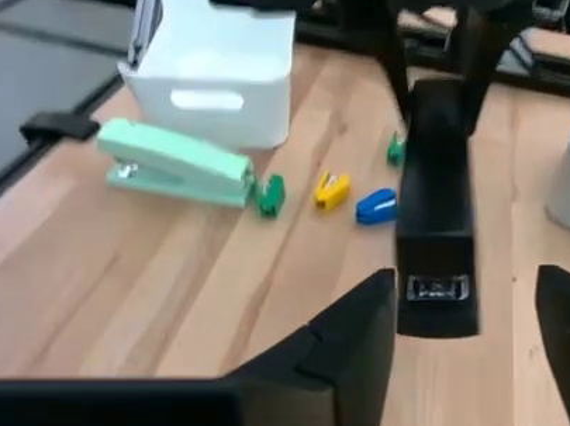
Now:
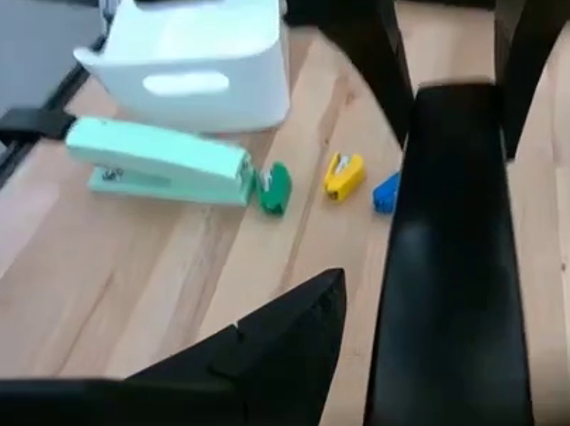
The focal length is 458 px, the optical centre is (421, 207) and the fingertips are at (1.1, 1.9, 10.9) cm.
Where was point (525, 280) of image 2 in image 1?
[482, 287]
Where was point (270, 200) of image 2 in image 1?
[267, 202]
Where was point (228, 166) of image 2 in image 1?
[235, 170]
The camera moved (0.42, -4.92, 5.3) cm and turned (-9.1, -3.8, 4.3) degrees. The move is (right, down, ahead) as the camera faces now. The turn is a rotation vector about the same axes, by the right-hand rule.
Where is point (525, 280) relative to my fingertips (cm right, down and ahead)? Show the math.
Match in image 1: (482, 287)
Lens distortion: small
Corrected for the turn = (482, 287) rotated by (9.1, 3.8, -4.3) degrees = (515, 208)
Parallax in y = 208 - 280 = -72 px
Pixels from centre = 208 - 207 = 1 px
Depth = (focal length * move down - pixels from centre * move ahead) / parallax = (458 * (-4.92) - 1 * 5.3) / (-72) = (-2253.36 - 5.3) / (-72) = -2258.66 / (-72) = 31.4 cm
Right of the camera = (x - centre x) * depth / focal length = (525 - 421) * 31.4 / 458 = 7.1 cm
Down from the camera = (y - centre y) * depth / focal length = (280 - 207) * 31.4 / 458 = 5.0 cm
From the fingertips = (right, down, depth) - fingertips = (7.1, 5.0, 31.4) - (1.1, 1.9, 10.9) = (6.0, 3.1, 20.5) cm
Would the fingertips close on that exact spot? no
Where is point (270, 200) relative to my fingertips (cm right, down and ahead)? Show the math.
Match in image 1: (267, 202)
Lens distortion: small
Corrected for the turn = (267, 202) rotated by (9.1, 3.8, -4.3) degrees = (296, 140)
Parallax in y = 140 - 200 = -60 px
Pixels from centre = 140 - 207 = -67 px
Depth = (focal length * move down - pixels from centre * move ahead) / parallax = (458 * (-4.92) - (-67) * 5.3) / (-60) = (-2253.36 - (-355.1)) / (-60) = -1898.26 / (-60) = 31.6 cm
Right of the camera = (x - centre x) * depth / focal length = (270 - 421) * 31.6 / 458 = -10.4 cm
Down from the camera = (y - centre y) * depth / focal length = (200 - 207) * 31.6 / 458 = -0.5 cm
From the fingertips = (right, down, depth) - fingertips = (-10.4, -0.5, 31.6) - (1.1, 1.9, 10.9) = (-11.5, -2.4, 20.7) cm
Would the fingertips close on that exact spot? no
